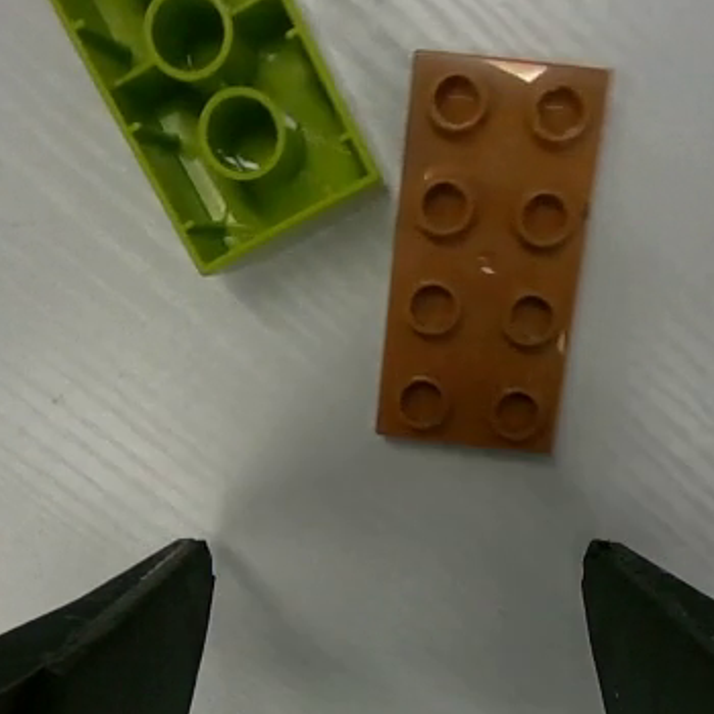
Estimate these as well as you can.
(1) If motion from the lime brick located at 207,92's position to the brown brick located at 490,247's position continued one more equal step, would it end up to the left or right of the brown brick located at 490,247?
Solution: right
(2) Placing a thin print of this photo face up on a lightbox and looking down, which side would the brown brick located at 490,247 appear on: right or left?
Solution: right
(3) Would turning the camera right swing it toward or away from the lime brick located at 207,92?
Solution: away from
